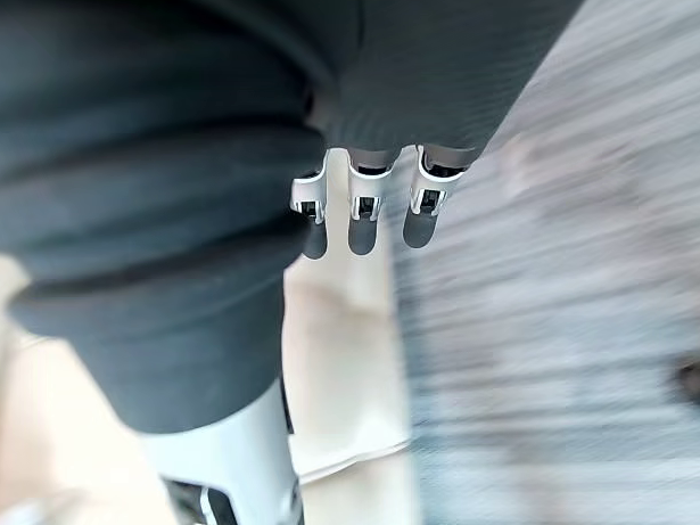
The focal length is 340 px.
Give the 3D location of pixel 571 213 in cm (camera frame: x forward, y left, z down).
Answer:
(54.8, -34.3, -7.5)

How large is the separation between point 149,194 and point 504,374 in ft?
1.913

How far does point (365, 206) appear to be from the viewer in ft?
0.545

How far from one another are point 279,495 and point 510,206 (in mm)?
610

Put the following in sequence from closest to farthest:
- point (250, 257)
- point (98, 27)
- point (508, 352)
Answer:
point (98, 27), point (250, 257), point (508, 352)

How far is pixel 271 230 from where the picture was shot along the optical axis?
0.192 feet

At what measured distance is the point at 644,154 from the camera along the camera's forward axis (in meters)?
0.522

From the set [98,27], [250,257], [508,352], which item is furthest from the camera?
[508,352]

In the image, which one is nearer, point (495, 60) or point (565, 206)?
point (495, 60)

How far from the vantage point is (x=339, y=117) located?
0.073 m

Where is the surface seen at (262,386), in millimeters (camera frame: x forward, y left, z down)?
(66, 17, 24)

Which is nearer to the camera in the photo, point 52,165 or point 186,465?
point 52,165

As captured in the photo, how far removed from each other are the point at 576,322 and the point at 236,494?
1.850 feet

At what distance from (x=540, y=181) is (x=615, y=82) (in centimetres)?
18.8

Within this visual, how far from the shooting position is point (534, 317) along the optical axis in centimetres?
53.3

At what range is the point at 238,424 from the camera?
6.5cm

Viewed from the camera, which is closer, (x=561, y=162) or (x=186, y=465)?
(x=186, y=465)

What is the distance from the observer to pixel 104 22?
0.034m

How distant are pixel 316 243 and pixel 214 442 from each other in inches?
3.65

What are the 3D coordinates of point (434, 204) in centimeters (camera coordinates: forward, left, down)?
(15.7, -3.8, -2.6)

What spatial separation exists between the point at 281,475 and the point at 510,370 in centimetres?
53.8

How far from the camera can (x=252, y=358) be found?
62mm

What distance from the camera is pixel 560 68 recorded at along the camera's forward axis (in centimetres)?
61.2
